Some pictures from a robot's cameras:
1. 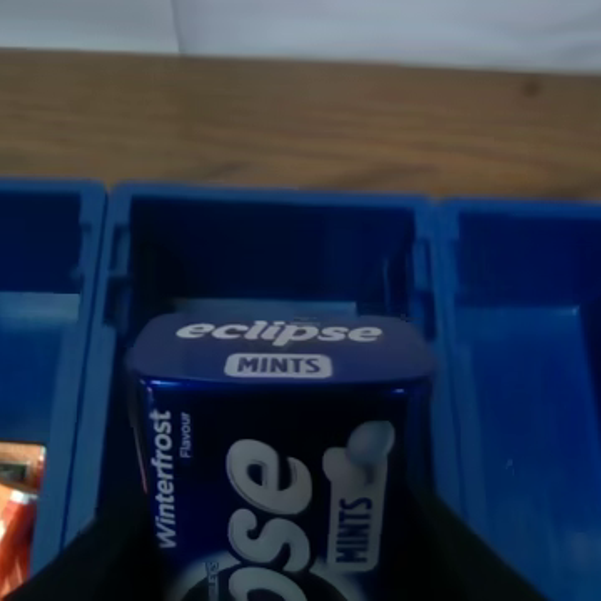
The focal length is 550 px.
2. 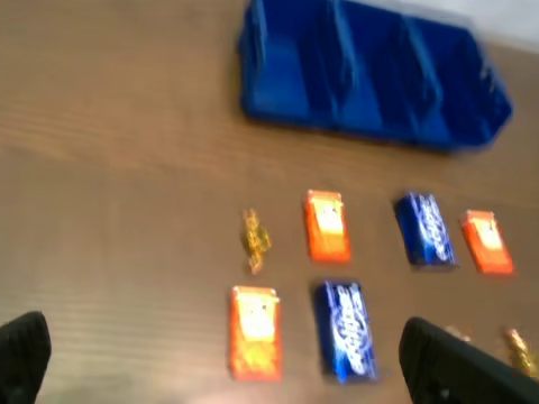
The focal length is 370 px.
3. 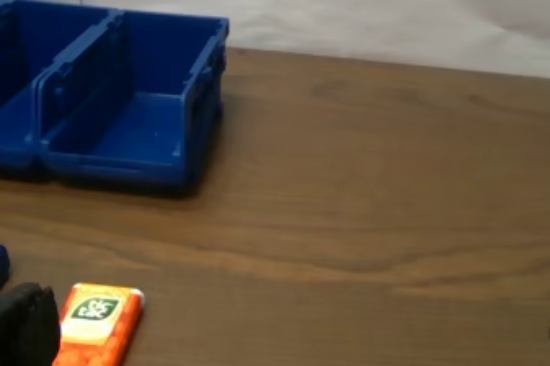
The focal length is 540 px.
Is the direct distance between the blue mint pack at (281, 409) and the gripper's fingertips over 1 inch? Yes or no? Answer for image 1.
Yes.
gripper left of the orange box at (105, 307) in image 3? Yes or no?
No.
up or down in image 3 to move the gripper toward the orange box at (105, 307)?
down
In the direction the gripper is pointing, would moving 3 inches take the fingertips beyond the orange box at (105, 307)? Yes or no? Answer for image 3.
No.
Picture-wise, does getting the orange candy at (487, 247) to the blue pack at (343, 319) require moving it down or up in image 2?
down
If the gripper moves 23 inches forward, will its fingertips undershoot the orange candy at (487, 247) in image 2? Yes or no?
No.
